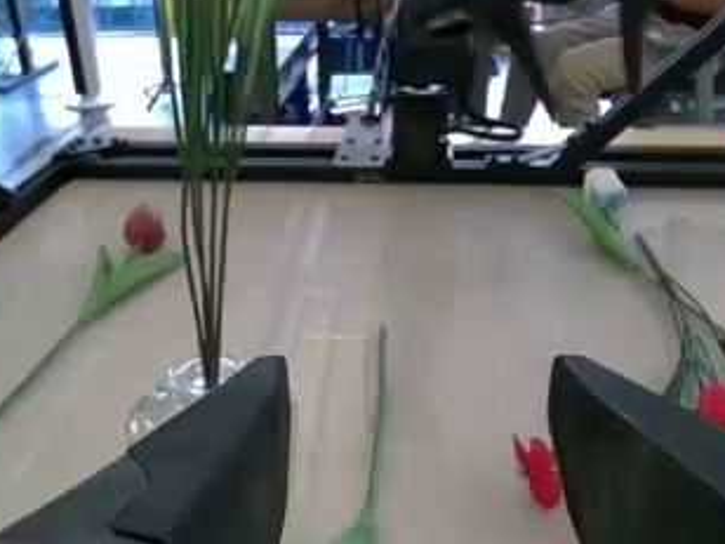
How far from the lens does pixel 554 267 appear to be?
600 mm

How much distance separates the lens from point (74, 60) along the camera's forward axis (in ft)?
11.58

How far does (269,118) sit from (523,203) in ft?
5.25

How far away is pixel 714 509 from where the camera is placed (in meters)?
0.07

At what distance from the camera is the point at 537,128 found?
2.650 ft

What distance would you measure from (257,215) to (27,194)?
221 millimetres

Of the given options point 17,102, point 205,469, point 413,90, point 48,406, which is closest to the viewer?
point 205,469

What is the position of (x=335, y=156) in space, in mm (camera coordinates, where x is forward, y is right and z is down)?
(776, -28, -118)

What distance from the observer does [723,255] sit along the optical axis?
613 millimetres

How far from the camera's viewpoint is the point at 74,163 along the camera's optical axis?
0.78 meters

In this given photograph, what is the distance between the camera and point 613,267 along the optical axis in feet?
1.96

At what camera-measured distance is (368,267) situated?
1.980 feet

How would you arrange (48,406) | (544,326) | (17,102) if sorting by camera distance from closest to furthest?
(48,406) → (544,326) → (17,102)

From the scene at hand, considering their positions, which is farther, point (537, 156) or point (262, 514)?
point (537, 156)

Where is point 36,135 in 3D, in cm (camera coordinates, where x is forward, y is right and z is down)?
(336.2, -145.7, -61.1)

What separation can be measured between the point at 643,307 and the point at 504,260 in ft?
0.37

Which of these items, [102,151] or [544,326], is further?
[102,151]

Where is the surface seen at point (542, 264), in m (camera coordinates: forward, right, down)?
(0.604, 0.141, -0.006)

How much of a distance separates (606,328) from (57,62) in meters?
3.99

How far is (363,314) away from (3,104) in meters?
3.78

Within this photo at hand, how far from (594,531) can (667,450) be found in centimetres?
2.1

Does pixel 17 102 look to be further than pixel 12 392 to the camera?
Yes

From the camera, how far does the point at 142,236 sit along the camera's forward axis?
622 mm
